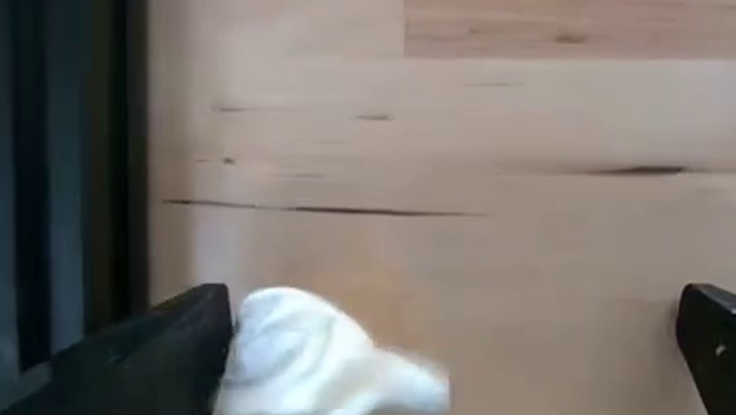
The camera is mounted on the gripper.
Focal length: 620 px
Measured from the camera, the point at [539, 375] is 11.3 cm away.
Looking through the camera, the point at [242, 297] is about 12.3 cm away.
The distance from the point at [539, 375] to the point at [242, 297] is 5.9 cm.
